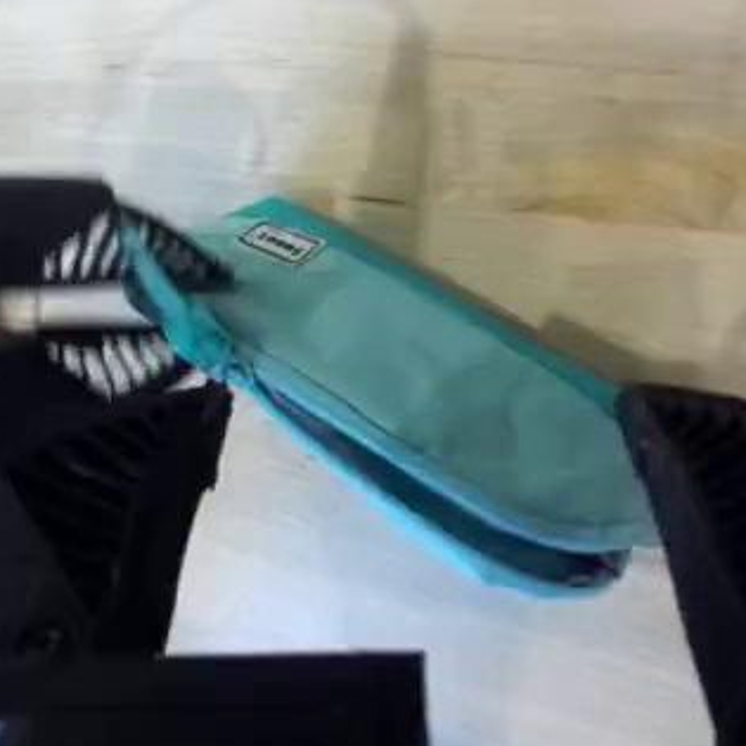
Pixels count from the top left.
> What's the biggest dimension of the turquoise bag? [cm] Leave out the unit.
20.9
